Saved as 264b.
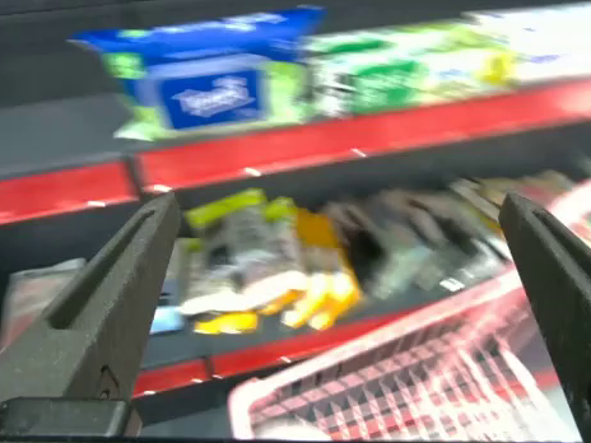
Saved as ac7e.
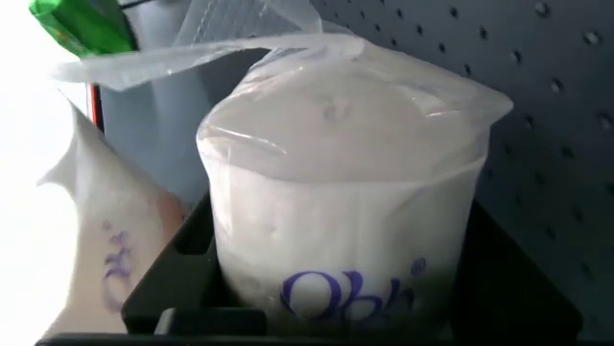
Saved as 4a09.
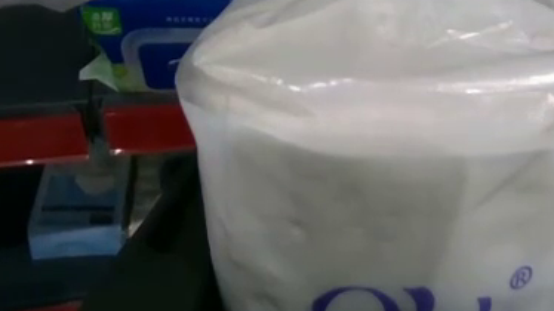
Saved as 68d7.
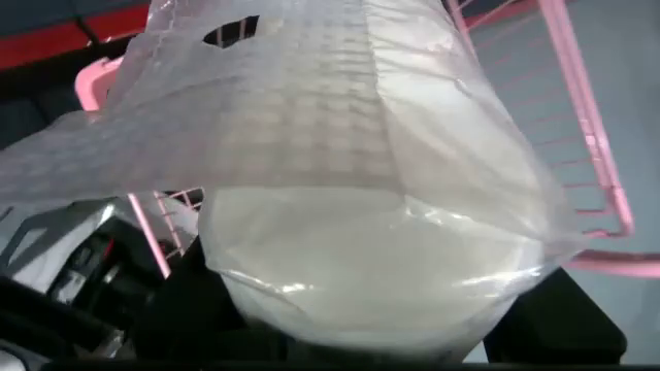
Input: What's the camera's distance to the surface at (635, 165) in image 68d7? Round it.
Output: 48 inches, roughly.
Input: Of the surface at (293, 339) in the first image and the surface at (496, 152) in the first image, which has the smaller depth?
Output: Closer: the surface at (293, 339) in the first image
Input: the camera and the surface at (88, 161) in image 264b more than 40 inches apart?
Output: no
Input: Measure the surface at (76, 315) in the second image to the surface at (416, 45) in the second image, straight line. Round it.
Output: Estimated: 11 inches.
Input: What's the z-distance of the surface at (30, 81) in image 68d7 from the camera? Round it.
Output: That's 24 inches.
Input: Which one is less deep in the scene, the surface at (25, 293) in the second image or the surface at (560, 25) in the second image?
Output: The surface at (25, 293) in the second image, by the look of it.
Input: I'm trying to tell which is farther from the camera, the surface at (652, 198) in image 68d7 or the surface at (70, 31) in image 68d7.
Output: The surface at (652, 198) in image 68d7 is more distant.
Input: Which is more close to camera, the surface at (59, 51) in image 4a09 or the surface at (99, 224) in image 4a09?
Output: The surface at (59, 51) in image 4a09 is closer to the camera.
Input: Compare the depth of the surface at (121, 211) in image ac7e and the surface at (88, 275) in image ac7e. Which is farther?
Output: The surface at (121, 211) in image ac7e is further away.
